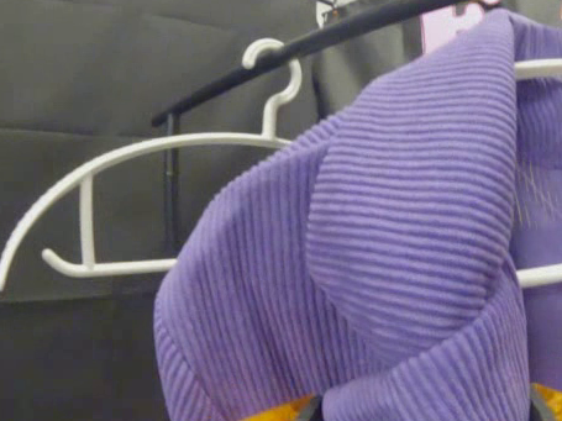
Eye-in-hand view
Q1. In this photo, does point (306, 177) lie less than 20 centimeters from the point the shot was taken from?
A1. yes

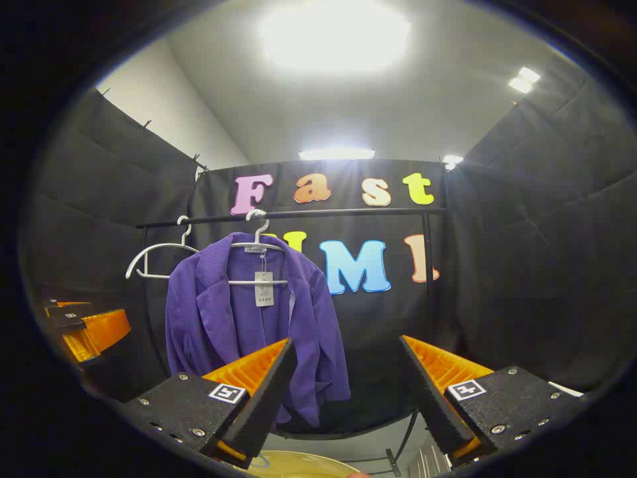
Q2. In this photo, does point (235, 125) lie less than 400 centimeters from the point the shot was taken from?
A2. yes

